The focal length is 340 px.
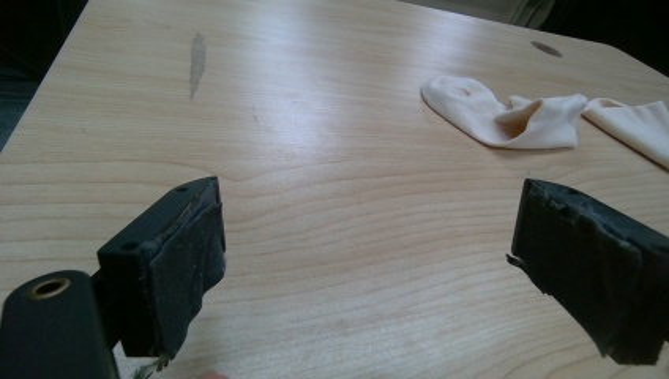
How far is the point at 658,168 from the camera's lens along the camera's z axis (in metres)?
0.30

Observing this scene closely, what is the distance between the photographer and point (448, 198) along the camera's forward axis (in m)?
0.19

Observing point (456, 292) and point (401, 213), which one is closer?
point (456, 292)

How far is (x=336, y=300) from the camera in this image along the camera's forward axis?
0.13 metres

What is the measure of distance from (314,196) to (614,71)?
58.4 cm

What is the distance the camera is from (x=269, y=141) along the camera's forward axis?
0.607 feet

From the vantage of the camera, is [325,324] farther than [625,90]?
No

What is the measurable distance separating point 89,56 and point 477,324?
0.25 metres

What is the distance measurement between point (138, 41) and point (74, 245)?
0.522 ft

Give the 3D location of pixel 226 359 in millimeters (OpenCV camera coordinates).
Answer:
(-34, 53, 106)

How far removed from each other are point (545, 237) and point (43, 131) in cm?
19.5

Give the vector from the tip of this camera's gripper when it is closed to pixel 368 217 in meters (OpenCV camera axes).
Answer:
(0.007, 0.006, 0.051)

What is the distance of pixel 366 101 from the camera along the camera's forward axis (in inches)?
9.61

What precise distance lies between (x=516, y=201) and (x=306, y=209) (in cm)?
13.2

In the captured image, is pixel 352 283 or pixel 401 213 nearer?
pixel 352 283

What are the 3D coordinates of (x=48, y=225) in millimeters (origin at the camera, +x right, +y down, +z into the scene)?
(-102, 13, 121)

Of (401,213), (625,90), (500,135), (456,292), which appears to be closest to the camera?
(456,292)

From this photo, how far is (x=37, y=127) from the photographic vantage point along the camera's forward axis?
0.493 feet

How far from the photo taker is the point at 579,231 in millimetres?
73

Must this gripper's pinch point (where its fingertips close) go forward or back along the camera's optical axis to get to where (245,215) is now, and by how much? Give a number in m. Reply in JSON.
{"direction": "forward", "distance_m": 0.033}

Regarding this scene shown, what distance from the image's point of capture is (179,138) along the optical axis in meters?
0.17

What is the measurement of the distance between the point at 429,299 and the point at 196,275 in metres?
0.10

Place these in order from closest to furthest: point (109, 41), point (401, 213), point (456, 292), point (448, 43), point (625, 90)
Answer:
point (456, 292) < point (401, 213) < point (109, 41) < point (448, 43) < point (625, 90)

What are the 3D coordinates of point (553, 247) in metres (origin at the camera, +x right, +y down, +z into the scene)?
(0.052, 0.014, 0.081)

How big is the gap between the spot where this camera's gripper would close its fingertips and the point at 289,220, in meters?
0.05

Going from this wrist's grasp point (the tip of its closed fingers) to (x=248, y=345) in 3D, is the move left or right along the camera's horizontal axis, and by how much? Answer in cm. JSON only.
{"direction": "left", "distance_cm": 3.7}

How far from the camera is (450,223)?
0.579 feet
